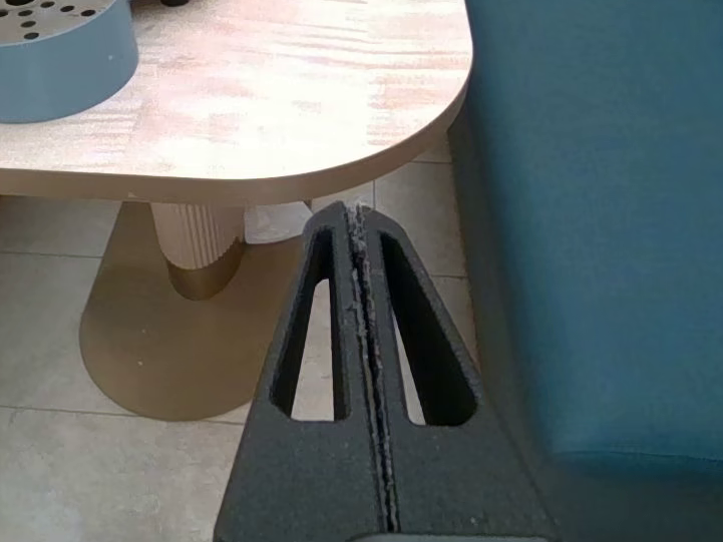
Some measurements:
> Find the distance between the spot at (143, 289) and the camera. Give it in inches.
Roughly 46 inches from the viewpoint.
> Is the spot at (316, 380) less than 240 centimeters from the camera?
Yep.
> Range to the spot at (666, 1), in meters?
Around 1.08 meters.
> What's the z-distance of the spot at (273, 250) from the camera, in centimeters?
I'd say 125 centimeters.
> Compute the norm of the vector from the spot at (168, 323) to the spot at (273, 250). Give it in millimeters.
Around 248 millimeters.
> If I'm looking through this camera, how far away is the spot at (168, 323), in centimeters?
Somewhere near 113 centimeters.
